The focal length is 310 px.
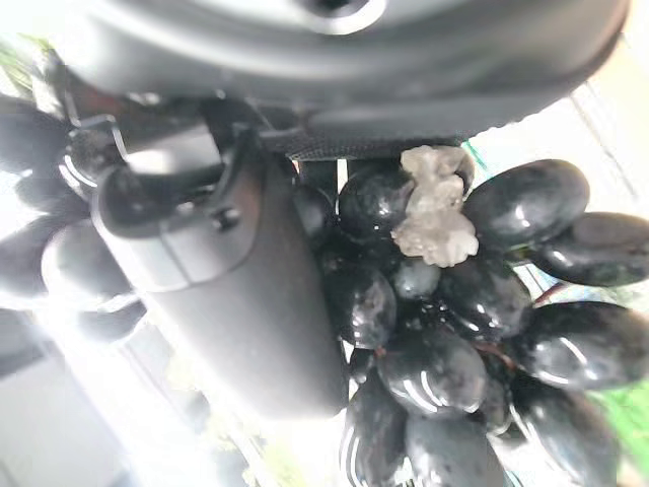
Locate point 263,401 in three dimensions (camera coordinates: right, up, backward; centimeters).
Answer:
(-1.5, -3.6, -7.5)

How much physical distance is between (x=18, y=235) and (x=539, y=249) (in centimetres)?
13.4

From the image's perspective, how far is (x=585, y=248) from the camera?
0.258 feet

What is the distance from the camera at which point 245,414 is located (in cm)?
7.9

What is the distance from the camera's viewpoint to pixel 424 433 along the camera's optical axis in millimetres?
79

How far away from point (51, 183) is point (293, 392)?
84mm

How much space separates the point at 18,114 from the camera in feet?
0.277

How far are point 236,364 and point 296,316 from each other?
0.017 metres

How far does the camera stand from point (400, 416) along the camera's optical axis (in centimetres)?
8.5

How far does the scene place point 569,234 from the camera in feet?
0.263

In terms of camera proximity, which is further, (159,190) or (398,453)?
(398,453)

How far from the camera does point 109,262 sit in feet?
0.225

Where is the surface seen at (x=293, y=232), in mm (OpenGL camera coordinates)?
(-7, 4, -67)

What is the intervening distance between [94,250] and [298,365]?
0.172 ft

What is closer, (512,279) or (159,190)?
(159,190)

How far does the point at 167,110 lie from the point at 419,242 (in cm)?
5.8

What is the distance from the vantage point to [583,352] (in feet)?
0.247

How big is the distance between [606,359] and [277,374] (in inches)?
3.13

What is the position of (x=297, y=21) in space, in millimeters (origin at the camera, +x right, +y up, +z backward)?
(-3, 29, -39)

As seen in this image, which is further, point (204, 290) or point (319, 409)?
point (319, 409)

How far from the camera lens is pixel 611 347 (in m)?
0.074
